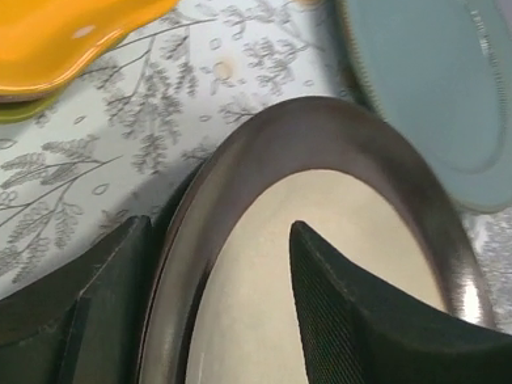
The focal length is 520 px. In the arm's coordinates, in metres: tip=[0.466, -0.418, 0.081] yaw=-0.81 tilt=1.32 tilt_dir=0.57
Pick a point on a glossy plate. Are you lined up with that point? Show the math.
Glossy plate: pixel (431, 45)
Where the gripper would land, going straight down: (206, 234)
Offset right in the picture ~ 0.204 m
Offset up in the picture ~ 0.171 m
Picture right, in the arm's axes = (cos(yaw), sin(yaw)) = (cos(-0.81), sin(-0.81)) = (0.689, -0.724)
Picture up, in the arm's axes = (-sin(yaw), cos(yaw)) = (0.724, 0.689)
Move = offset right * picture right + offset up * picture up = 0.204 * (0.689, -0.724) + 0.171 * (0.724, 0.689) = (0.264, -0.030) m
Target = tip + move = (0.466, -0.418) + (0.264, -0.030) = (0.730, -0.448) m
Distance to move = sqrt(0.264**2 + (-0.030)**2) = 0.266 m
Lined up (within 0.02 m)? 0.266 >= 0.02, so no
